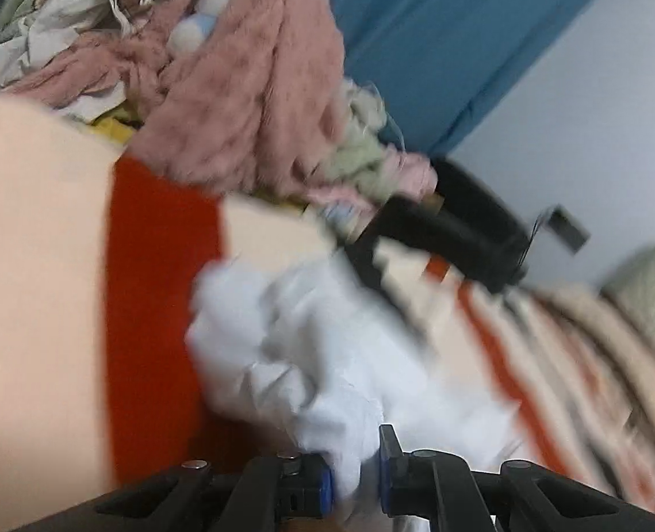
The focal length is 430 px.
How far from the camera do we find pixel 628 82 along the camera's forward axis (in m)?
1.301

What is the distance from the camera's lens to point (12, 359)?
14.0 centimetres

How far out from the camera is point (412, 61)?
1.515 meters

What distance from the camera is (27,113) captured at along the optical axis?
0.832 feet

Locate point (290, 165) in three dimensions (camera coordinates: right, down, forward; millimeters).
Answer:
(-78, -211, 887)

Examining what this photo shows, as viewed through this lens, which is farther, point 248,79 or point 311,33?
point 311,33

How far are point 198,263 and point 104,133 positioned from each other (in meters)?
0.623

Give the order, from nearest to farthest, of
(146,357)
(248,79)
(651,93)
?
1. (146,357)
2. (248,79)
3. (651,93)

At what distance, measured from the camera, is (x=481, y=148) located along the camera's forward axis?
176.6cm

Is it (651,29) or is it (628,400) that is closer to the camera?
(628,400)

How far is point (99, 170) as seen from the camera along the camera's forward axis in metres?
0.275

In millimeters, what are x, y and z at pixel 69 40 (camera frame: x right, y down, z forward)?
(-500, -461, 645)

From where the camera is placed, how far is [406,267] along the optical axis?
525 millimetres

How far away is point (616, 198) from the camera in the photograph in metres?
1.284

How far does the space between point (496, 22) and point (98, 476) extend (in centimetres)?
193.3

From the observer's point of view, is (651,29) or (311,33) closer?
(311,33)

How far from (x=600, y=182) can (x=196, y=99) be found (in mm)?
1382

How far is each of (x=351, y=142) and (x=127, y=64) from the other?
568mm

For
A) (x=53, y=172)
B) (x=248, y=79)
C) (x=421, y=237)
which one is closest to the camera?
(x=53, y=172)

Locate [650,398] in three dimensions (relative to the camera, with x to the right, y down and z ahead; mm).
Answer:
(721, 269, 730)

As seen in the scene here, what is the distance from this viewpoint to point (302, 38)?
80.2 cm

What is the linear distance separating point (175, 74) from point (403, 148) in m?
1.265

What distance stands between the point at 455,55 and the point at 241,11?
3.871 ft
